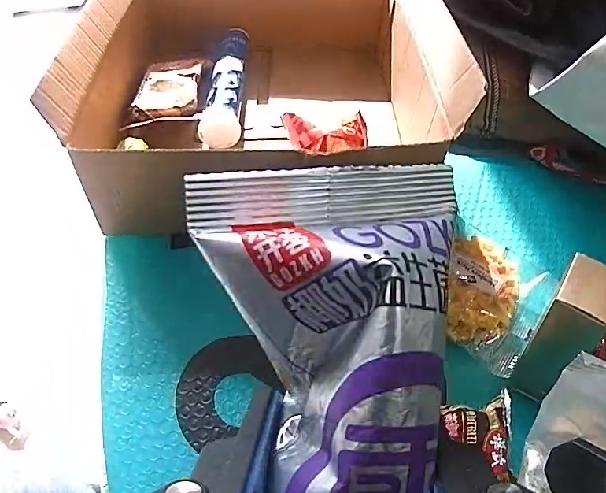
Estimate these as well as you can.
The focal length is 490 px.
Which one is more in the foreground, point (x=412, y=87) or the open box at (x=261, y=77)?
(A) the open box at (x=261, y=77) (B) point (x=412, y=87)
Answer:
B
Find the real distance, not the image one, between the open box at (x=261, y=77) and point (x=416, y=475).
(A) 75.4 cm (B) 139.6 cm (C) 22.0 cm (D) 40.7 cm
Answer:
D
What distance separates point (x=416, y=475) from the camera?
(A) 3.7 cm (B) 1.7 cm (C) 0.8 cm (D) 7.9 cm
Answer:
D
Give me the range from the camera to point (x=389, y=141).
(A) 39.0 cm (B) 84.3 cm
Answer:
A
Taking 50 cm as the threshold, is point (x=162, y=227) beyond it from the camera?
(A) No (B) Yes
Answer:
A
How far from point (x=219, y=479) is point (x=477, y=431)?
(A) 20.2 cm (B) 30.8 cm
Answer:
A
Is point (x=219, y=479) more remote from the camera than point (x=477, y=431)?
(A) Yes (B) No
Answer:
B
